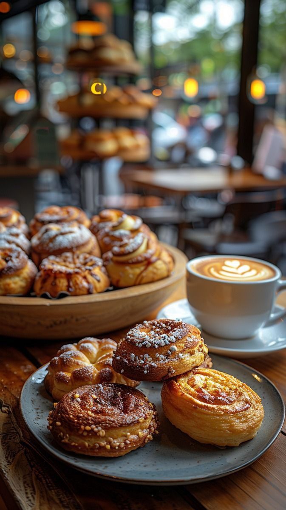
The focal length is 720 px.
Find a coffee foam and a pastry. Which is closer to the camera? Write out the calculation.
Coffee foam: at (233, 270), depth ≈ 86.9 cm
Pastry: at (103, 420), depth ≈ 65.1 cm
Depths: 65.1 < 86.9
Closer to the camera: pastry
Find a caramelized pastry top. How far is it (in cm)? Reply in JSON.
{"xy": [58, 217], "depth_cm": 100.4}
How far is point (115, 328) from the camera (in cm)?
87.8
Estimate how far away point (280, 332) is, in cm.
87.2
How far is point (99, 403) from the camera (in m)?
0.67
